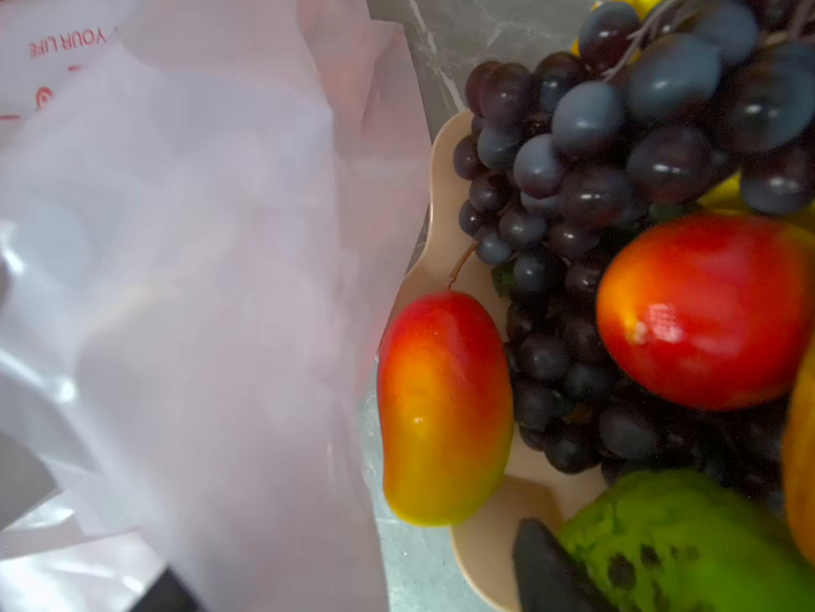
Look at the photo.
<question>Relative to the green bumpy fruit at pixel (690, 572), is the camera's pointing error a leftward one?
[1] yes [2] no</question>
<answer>1</answer>
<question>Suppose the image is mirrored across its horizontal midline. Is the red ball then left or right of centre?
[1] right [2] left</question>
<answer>1</answer>
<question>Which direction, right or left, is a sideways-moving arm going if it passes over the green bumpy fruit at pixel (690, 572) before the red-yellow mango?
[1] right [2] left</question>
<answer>2</answer>
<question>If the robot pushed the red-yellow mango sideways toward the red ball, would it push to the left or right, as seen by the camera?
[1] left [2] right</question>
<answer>2</answer>
